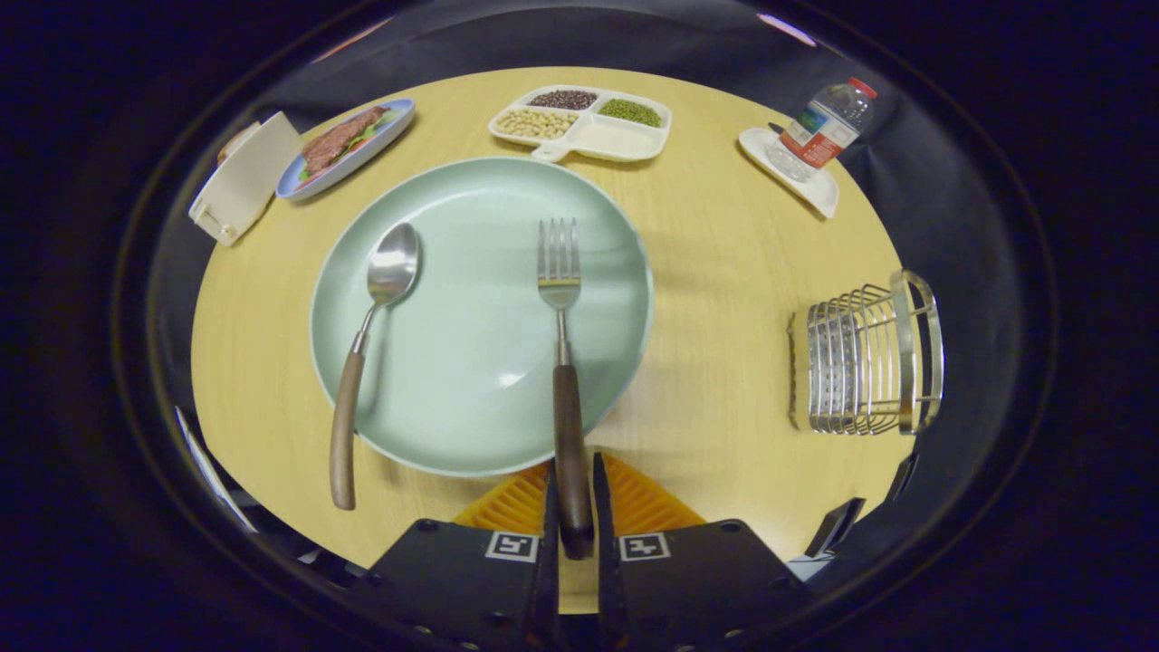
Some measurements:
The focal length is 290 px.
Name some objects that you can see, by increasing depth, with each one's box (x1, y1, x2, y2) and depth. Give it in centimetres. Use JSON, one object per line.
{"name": "light green plate", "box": [311, 158, 653, 476], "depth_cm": 14.8}
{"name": "white divided tray", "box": [488, 84, 672, 162], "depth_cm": 19.2}

